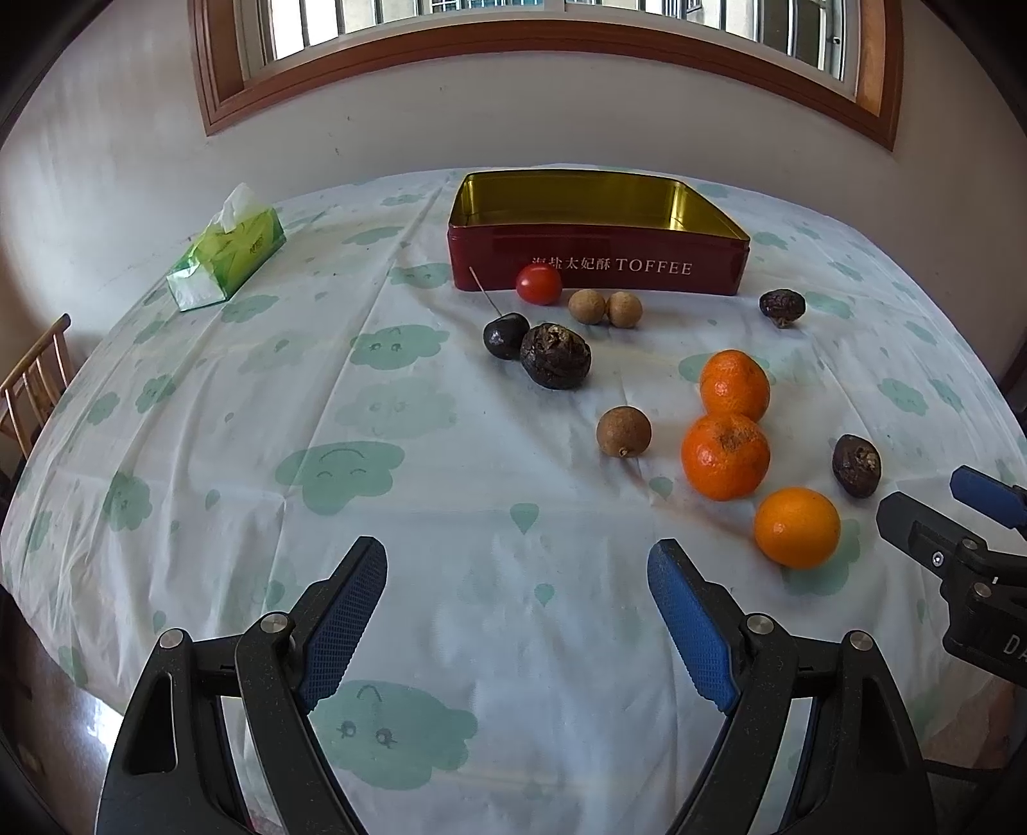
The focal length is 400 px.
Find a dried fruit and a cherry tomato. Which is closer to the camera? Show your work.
Dried fruit: at (626, 430), depth: about 16.8 cm
Cherry tomato: at (540, 285), depth: about 24.7 cm
Compare the depths: 16.8 < 24.7
Closer: dried fruit
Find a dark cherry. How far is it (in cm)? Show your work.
Pixel: (504, 334)
Endpoints: (496, 357), (512, 313)
Span in the image = sqrt((512 - 496)^2 + (357 - 313)^2) = 47 px
Physical span: about 2.7 cm
Depth = focal length * physical span / span in the image = 400 * 2.7 / 47 = 23.0 cm
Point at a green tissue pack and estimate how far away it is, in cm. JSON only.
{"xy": [244, 233], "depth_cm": 32.0}
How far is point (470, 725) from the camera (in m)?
0.111
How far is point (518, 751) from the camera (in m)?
0.104
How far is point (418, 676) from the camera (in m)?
0.123
